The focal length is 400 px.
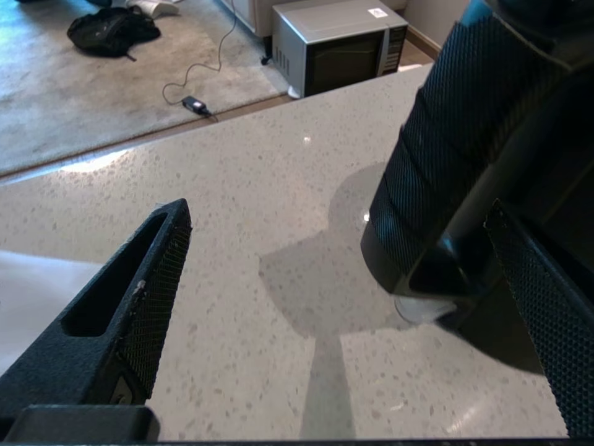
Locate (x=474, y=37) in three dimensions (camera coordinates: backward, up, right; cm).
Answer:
(-10.4, 4.8, 4.6)

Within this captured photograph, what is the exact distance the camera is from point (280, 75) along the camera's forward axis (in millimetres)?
1808

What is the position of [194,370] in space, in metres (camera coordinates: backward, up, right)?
(-0.218, -0.080, -0.056)

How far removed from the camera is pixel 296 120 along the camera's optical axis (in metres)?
0.35

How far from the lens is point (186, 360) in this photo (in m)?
0.22

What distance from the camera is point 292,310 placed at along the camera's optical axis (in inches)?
9.56

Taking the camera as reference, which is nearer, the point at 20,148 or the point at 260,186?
the point at 260,186

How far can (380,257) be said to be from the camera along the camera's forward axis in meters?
0.16

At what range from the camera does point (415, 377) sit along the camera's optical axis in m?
0.22

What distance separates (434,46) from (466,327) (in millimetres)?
2029

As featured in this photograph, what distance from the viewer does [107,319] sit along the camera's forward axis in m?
0.09

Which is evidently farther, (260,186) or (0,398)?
(260,186)

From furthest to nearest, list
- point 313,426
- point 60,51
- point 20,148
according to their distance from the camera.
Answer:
point 60,51 → point 20,148 → point 313,426

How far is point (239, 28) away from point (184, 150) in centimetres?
198.8

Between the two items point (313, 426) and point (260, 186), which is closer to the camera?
point (313, 426)

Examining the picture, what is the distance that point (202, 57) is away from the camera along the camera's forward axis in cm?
188.9

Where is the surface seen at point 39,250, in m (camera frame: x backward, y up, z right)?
(-0.266, -0.018, -0.170)

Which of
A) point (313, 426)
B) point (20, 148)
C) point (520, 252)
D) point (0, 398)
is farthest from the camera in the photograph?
point (20, 148)

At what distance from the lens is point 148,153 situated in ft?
1.04

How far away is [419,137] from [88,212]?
0.25 meters

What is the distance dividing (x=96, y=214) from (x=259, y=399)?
0.576 ft

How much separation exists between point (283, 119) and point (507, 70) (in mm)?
260
